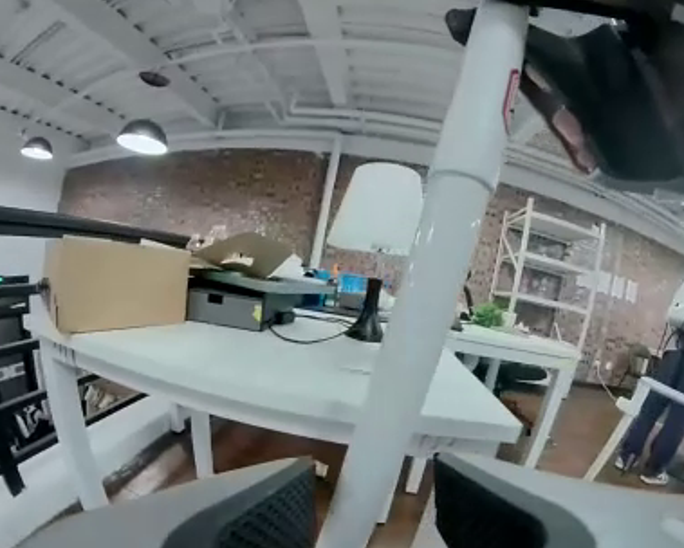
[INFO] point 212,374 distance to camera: 29 centimeters.
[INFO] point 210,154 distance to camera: 363 centimeters.
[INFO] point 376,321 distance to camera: 59 centimeters.
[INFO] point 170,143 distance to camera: 373 centimeters.
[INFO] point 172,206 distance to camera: 370 centimeters.
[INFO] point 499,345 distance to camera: 87 centimeters.
